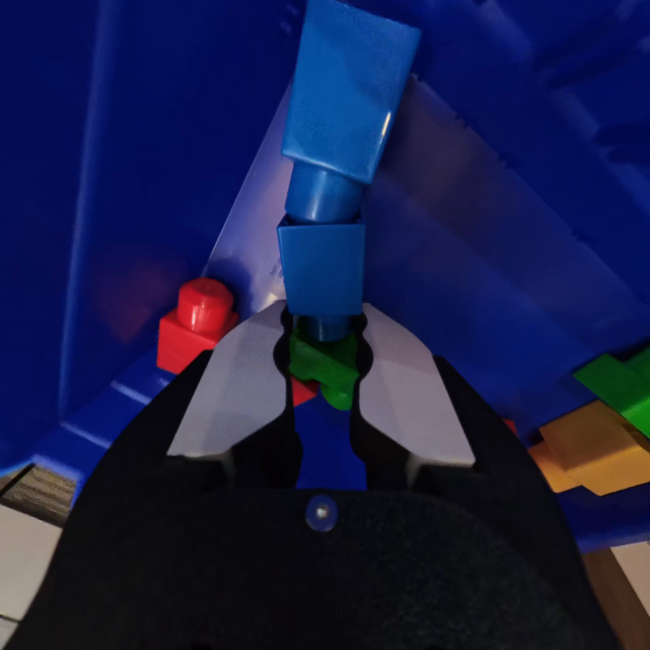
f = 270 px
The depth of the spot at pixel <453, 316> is 0.15m.
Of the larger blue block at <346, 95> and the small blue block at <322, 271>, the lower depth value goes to the larger blue block.
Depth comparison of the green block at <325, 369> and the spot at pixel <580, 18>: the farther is the green block at <325, 369>.
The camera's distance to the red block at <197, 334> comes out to 0.14m.
